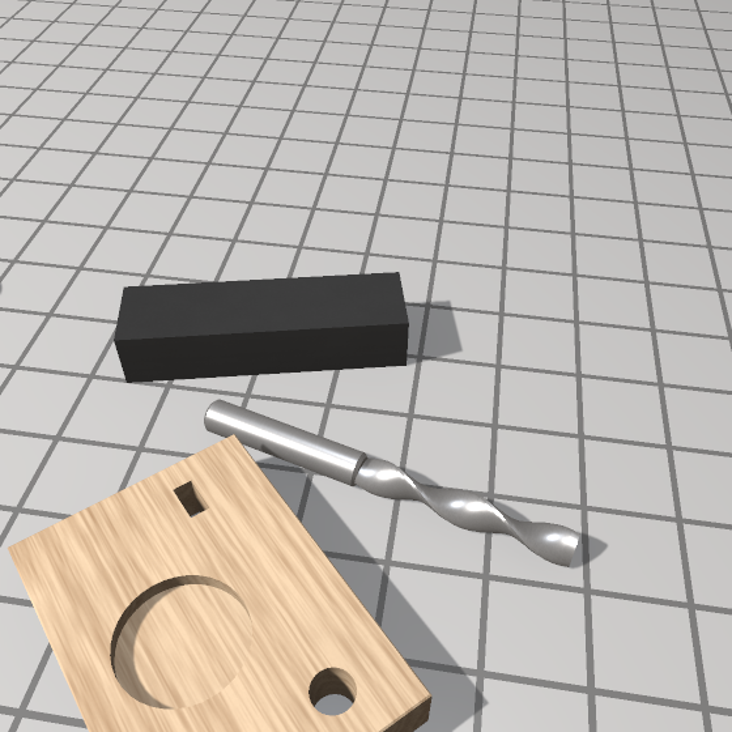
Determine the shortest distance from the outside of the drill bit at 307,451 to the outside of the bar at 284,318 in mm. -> 19
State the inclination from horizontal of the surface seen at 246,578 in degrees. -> 0
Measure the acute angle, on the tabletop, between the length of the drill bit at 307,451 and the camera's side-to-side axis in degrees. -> 25
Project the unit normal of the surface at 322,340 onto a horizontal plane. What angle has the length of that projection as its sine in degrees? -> 90
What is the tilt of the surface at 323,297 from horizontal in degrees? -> 0
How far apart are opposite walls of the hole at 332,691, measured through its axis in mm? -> 12
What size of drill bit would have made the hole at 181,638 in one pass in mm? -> 37
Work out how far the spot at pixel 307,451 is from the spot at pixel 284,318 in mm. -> 55
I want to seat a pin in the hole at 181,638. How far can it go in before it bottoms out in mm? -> 5
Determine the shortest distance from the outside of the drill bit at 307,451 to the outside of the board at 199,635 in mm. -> 5
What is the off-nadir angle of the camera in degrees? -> 44
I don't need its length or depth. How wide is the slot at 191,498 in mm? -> 6
